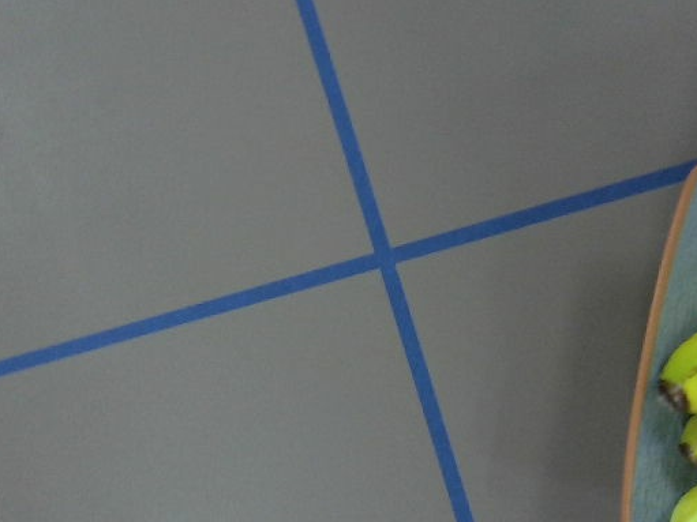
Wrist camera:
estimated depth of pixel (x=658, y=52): 371 mm.
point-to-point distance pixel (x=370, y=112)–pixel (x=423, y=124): 33 mm.
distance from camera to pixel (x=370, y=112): 383 mm.
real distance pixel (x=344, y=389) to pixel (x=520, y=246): 135 mm.
